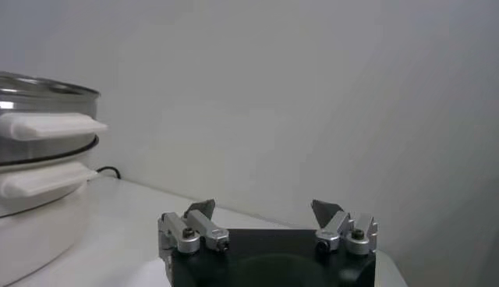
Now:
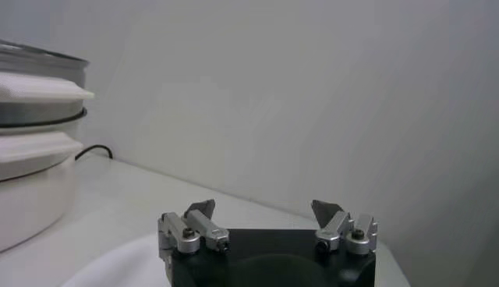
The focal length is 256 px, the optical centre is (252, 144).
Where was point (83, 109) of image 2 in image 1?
[95, 137]
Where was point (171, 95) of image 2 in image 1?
[175, 117]
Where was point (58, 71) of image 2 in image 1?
[74, 106]
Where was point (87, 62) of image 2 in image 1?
[98, 94]
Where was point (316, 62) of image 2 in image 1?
[313, 81]
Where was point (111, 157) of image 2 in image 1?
[118, 178]
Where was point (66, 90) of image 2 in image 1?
[82, 125]
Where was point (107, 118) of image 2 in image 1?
[115, 141]
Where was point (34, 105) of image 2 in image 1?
[53, 140]
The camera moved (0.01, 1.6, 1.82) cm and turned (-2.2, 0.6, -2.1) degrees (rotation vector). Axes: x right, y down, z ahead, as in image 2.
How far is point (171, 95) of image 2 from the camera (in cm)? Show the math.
In image 1: (175, 117)
Lens distortion: small
Without the rotation = (175, 117) rotated by (2.2, -0.6, 2.1) degrees = (173, 104)
Parallax in y = 104 - 95 = 9 px, too small to triangulate
Depth by eye: about 55.5 cm
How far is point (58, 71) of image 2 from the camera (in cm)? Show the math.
In image 1: (74, 106)
Lens distortion: small
Without the rotation = (74, 106) rotated by (2.2, -0.6, 2.1) degrees = (70, 89)
Parallax in y = 89 - 71 = 18 px
Pixels from centre = 89 - 144 = -55 px
Depth = (focal length * move down - pixels from centre * move ahead) / parallax = (256 * 1.6 - (-55) * 1.82) / 18 = (409.6 - (-100.1)) / 18 = 509.7 / 18 = 28.3 cm
